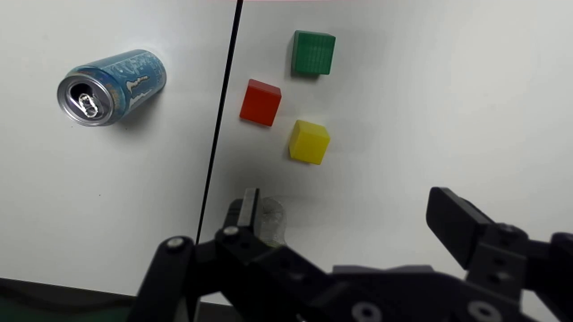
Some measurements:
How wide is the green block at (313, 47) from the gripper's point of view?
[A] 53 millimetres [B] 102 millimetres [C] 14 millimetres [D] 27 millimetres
A
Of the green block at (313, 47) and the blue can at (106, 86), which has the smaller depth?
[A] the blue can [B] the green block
A
